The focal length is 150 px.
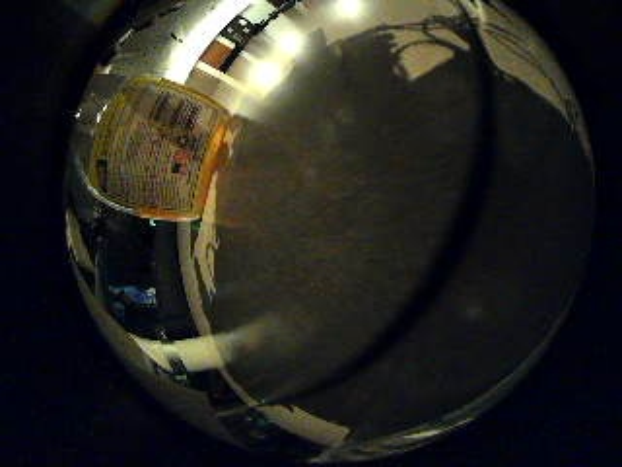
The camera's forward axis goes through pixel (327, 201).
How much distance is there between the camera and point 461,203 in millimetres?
22

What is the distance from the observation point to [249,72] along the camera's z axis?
8.1cm

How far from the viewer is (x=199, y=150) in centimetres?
7.8

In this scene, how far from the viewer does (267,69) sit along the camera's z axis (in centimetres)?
6.9

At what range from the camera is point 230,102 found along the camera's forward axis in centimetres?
7.8

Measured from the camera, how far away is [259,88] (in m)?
0.069
